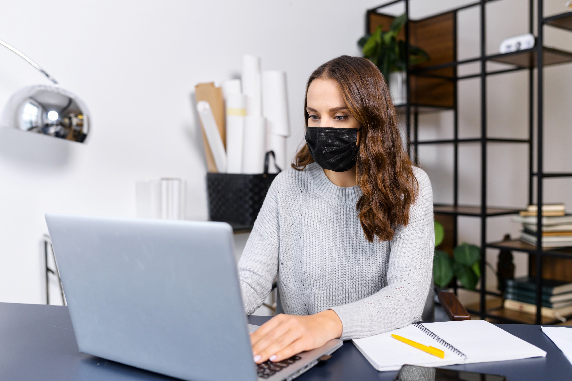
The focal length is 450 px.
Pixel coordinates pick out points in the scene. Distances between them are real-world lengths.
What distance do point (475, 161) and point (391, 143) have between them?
2.27 metres

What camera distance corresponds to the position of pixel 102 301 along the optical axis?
662 mm

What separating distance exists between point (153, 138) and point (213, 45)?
1.76 feet

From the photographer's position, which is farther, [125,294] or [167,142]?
[167,142]

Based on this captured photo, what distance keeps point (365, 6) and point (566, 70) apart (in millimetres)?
1579

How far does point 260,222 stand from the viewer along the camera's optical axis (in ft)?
4.06

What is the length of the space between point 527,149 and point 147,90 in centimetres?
275

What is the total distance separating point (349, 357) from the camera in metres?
0.71

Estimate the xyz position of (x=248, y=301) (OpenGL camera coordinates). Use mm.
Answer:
(-86, -254, -1037)

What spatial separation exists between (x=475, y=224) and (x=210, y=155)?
2.03 meters

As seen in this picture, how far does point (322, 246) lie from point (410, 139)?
6.46 feet

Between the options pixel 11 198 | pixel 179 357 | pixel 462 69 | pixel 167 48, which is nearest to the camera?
pixel 179 357

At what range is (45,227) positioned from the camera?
1.75 metres

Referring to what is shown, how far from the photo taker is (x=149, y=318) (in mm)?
615

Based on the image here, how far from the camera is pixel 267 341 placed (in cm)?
69

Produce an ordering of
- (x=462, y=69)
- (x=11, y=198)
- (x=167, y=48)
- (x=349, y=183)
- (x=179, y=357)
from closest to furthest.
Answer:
(x=179, y=357) < (x=349, y=183) < (x=11, y=198) < (x=167, y=48) < (x=462, y=69)

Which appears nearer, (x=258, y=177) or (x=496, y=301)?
(x=258, y=177)

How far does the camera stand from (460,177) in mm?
3053

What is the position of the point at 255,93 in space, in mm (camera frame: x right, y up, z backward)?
(-141, 447, -2096)

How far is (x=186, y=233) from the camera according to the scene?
1.78 ft

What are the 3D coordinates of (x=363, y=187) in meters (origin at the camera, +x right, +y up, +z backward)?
(0.19, 0.01, -1.08)

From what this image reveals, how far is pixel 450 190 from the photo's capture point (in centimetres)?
307

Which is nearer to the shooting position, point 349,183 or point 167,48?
point 349,183
